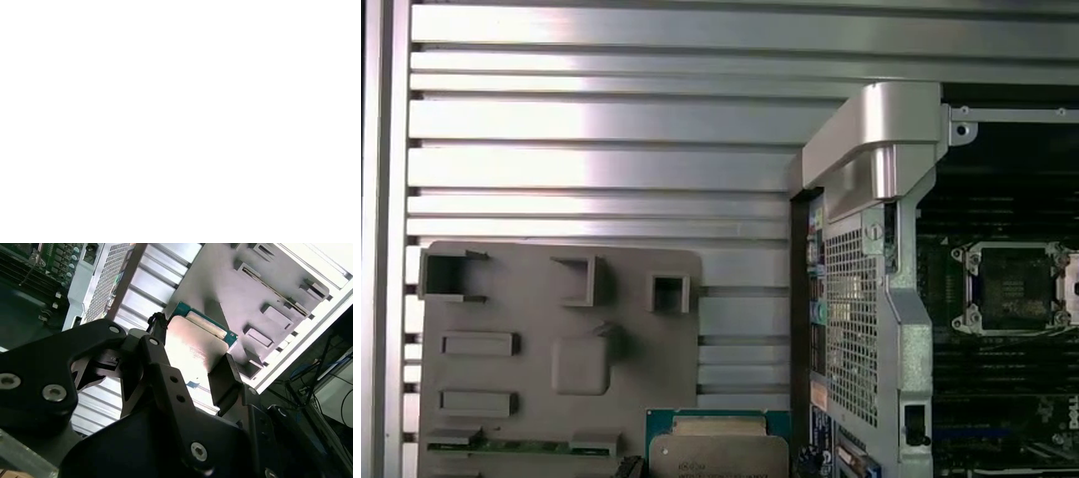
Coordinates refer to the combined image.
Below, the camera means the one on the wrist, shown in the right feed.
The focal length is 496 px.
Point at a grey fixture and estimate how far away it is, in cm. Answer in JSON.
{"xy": [559, 350], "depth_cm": 25.6}
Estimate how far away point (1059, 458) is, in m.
0.329
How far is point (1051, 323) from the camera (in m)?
0.392
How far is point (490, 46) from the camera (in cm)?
40.4
